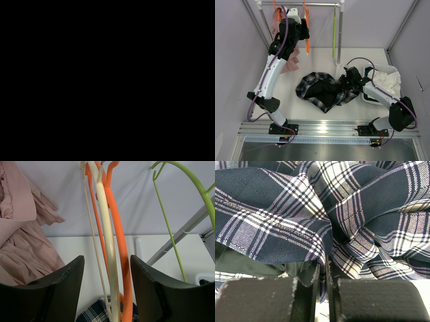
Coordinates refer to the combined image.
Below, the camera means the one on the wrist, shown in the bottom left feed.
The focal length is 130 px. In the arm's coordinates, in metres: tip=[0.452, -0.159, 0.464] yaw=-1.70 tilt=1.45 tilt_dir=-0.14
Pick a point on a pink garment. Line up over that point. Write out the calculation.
Pink garment: at (20, 261)
Going straight down, the gripper lands at: (106, 256)
Error right in the picture ~ -0.112 m
Error up in the picture ~ 0.005 m (measured parallel to the ground, though from here the point appears below the landing spot)
Picture right, in the arm's axes = (cos(yaw), sin(yaw)) = (cos(-1.70), sin(-1.70)) = (-0.129, -0.992)
Picture up, in the arm's axes = (-sin(yaw), cos(yaw)) = (0.992, -0.129)
Move = error right * picture right + error up * picture up = -0.112 * (-0.129, -0.992) + 0.005 * (0.992, -0.129) = (0.019, 0.110) m
Target = tip + move = (0.452, -0.159) + (0.019, 0.110) = (0.471, -0.049) m
Length of the move = sqrt(0.019**2 + 0.110**2) = 0.112 m
Lined up before moving (within 0.02 m)? 0.112 >= 0.02, so no
